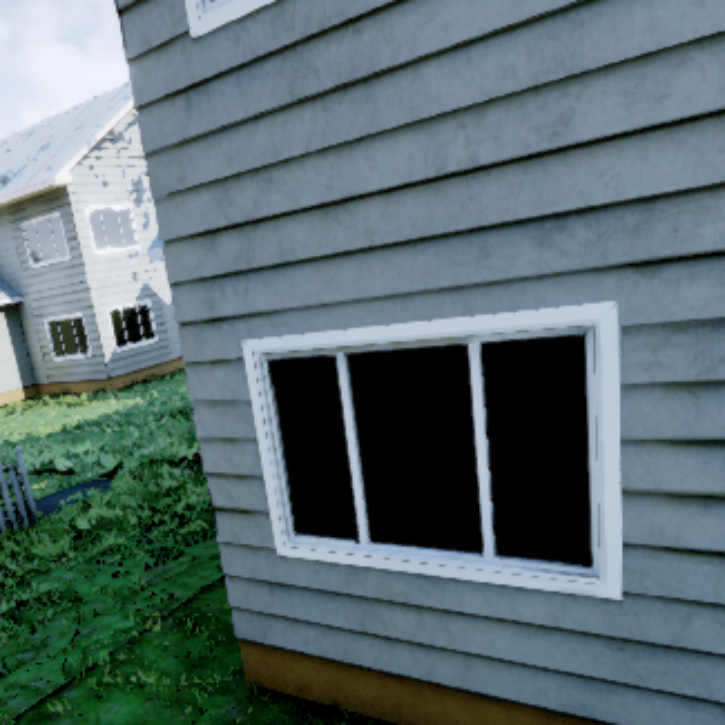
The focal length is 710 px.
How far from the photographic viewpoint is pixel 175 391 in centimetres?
1997

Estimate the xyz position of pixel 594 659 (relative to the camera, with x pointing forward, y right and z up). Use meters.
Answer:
(3.67, 1.14, -1.51)

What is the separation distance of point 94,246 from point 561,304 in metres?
20.6

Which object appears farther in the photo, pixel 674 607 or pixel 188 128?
pixel 188 128

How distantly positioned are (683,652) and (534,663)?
27.5 inches

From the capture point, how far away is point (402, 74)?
11.9 feet

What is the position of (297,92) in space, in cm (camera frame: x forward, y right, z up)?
(385, -36, 131)

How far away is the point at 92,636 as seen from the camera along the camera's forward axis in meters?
5.89

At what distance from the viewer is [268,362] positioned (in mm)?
4301

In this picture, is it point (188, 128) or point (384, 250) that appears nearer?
point (384, 250)

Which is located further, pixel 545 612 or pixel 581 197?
pixel 545 612

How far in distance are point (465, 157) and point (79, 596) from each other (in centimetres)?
575

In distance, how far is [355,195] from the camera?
150 inches

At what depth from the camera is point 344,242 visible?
388 centimetres

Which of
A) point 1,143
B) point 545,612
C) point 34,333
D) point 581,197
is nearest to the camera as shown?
point 581,197

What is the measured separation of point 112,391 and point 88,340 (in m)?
1.79

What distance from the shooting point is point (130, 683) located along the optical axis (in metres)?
5.08

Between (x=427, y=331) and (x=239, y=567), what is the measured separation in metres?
2.11

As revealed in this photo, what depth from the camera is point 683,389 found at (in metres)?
3.32

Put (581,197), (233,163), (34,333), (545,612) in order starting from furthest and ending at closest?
(34,333)
(233,163)
(545,612)
(581,197)

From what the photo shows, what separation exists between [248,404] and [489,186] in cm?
181

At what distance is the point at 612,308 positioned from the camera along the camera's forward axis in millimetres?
3373

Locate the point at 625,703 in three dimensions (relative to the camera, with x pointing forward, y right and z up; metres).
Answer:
(3.64, 1.29, -1.72)
